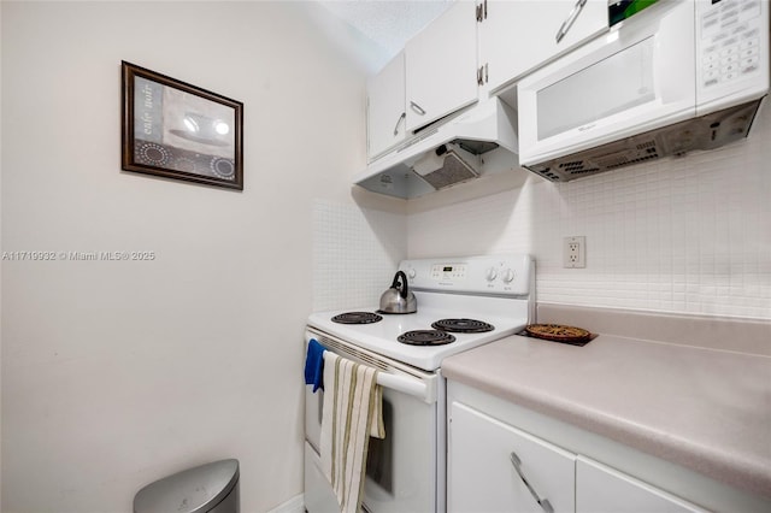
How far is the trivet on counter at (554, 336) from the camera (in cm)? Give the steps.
Edge pixels: (525, 327), (593, 339)
Physical span ≈ 24.4 cm
Span in the image = √((593 - 525)² + (339 - 327)²) = 69 px
Focal length ≈ 280 px
Distance from the camera = focal length · physical span / span in the image = 280 · 24.4 / 69 = 99.0 cm
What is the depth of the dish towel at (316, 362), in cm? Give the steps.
Edge pixels: (316, 339), (312, 391)
Physical span ≈ 21.2 cm
Span in the image = √((316 - 312)² + (391 - 339)²) = 52 px
Distance from the camera = focal length · physical span / span in the image = 280 · 21.2 / 52 = 114.2 cm
